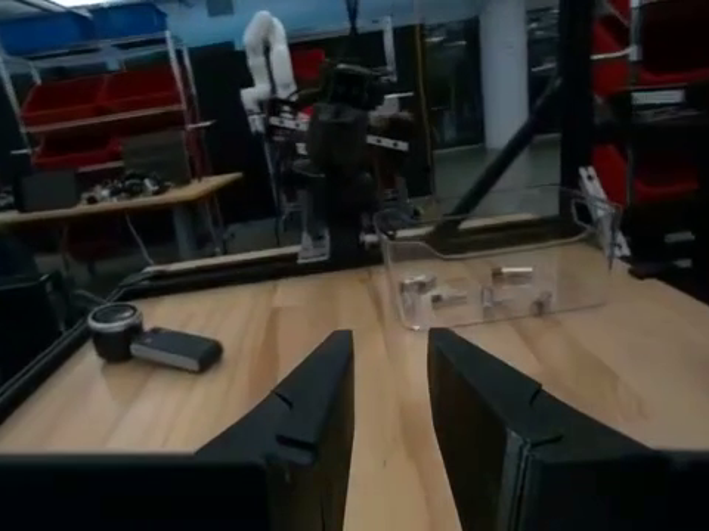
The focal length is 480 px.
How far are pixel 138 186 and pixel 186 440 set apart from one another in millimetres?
2482

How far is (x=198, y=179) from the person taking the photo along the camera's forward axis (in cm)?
311.2

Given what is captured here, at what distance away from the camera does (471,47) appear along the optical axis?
4.652m

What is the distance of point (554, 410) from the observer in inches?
2.68

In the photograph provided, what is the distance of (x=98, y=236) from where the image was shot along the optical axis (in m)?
3.415

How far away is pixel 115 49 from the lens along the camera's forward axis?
345.3 centimetres

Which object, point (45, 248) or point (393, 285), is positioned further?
point (45, 248)

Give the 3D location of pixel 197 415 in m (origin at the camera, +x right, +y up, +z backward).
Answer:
(-0.143, -0.136, -0.427)

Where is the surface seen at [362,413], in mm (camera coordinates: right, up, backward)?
(7, -125, -400)

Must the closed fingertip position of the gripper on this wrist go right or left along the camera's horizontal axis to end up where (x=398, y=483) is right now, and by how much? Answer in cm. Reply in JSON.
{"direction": "right", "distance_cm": 2.3}

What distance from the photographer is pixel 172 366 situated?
20.67 inches

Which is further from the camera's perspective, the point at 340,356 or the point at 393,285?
the point at 393,285

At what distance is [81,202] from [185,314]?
7.668ft

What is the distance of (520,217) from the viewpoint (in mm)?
826

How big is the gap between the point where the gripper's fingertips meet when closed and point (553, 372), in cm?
36.0

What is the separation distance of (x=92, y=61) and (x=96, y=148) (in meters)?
0.671

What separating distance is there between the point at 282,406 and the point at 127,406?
45.6 centimetres

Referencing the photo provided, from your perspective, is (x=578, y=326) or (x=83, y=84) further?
(x=83, y=84)

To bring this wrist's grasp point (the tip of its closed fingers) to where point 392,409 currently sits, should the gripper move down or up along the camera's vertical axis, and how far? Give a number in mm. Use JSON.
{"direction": "down", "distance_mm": 100}

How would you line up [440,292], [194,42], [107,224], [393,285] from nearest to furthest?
[440,292] → [393,285] → [107,224] → [194,42]

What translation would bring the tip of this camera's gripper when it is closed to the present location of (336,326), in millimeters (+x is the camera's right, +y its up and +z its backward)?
(-29, -53, -457)

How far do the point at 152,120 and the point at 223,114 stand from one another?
0.513 metres

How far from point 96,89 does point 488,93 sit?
3509 mm

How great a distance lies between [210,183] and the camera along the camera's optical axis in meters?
2.852

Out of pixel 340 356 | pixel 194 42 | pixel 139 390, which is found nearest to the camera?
pixel 340 356

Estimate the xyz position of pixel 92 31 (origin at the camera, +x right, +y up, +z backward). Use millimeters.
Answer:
(-1835, 1638, -3276)

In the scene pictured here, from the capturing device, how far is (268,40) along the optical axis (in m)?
2.518
